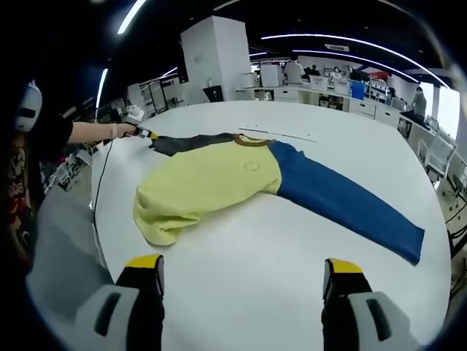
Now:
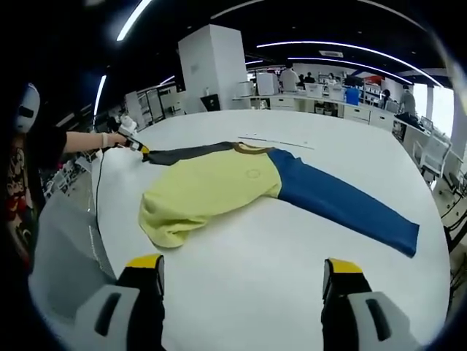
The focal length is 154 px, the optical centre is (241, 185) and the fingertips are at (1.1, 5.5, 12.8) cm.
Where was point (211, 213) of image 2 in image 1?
[206, 209]
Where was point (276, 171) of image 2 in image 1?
[276, 164]
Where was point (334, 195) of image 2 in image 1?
[336, 193]
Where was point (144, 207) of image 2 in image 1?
[138, 202]
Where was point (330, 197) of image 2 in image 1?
[331, 195]
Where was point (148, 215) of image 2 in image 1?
[142, 210]
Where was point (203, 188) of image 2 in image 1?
[200, 181]
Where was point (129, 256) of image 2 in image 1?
[128, 256]
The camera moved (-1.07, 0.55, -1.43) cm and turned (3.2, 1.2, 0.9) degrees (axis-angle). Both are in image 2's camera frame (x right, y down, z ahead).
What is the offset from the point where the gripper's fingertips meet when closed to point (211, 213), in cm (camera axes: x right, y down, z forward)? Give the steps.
Same point in image 1: (206, 209)
Lens distortion: small
Without the rotation = (206, 209) rotated by (-3.2, -1.2, -0.9) degrees = (203, 219)
Shift in x = 203 − 211 = -8 px, too small to triangulate
Depth by eye ≈ 24.5 cm
Right of the camera = (x − centre x) × depth / focal length = (211 − 241) × 24.5 / 154 = -4.8 cm
Down from the camera = (y − centre y) × depth / focal length = (213 − 185) × 24.5 / 154 = 4.5 cm
From the fingertips = (right, down, depth) − fingertips = (-4.8, 4.5, 24.5) − (1.1, 5.5, 12.8) = (-5.9, -1.0, 11.7) cm
Between the fingers? no
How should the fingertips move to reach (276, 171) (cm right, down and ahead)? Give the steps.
Same point in image 1: (276, 164)
Lens distortion: small
Without the rotation = (276, 164) rotated by (-3.2, -1.2, -0.9) degrees = (272, 172)
Shift in x = 272 − 276 = -4 px, too small to triangulate
Depth by eye ≈ 33.8 cm
Right of the camera ≈ 7.8 cm
Down from the camera ≈ -3.2 cm
From the fingertips = (right, down, depth) − fingertips = (7.8, -3.2, 33.8) − (1.1, 5.5, 12.8) = (6.7, -8.7, 21.0) cm
Between the fingers? no
